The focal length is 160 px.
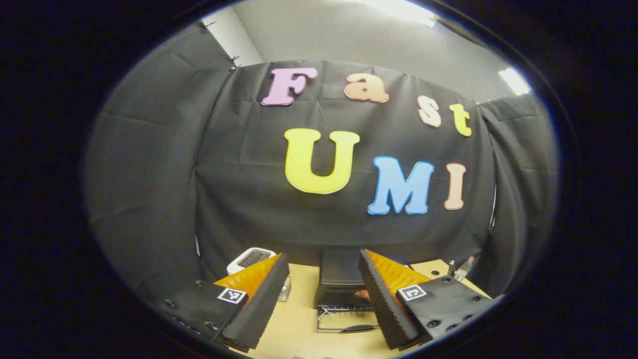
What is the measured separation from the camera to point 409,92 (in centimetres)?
69.6

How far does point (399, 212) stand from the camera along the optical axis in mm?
715

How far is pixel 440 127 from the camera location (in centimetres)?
69.5

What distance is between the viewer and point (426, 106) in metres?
0.693

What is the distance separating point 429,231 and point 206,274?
1.476m

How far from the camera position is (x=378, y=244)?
72.5 cm

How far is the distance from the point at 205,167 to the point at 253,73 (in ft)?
2.391

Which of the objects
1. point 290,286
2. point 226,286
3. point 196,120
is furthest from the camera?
point 196,120

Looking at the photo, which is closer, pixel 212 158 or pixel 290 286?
pixel 290 286

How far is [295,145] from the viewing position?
2.366ft

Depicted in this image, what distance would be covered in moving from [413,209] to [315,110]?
0.762 metres

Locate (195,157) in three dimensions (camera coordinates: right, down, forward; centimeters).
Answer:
(-68.9, -16.5, 67.1)

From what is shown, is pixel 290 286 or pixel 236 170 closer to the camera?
pixel 290 286

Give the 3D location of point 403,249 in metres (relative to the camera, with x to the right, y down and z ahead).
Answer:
(0.465, 0.414, 0.722)

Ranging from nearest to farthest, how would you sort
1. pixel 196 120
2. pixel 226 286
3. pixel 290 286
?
pixel 226 286 < pixel 290 286 < pixel 196 120

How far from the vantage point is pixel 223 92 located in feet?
2.302

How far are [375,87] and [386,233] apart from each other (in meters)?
0.909

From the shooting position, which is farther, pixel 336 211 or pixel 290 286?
pixel 336 211

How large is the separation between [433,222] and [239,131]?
3.948 ft

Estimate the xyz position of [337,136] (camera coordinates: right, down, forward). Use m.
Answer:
(0.082, -0.251, 0.723)

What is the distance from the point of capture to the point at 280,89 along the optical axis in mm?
733

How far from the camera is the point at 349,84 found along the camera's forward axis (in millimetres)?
717

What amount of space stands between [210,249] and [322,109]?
3.713 feet
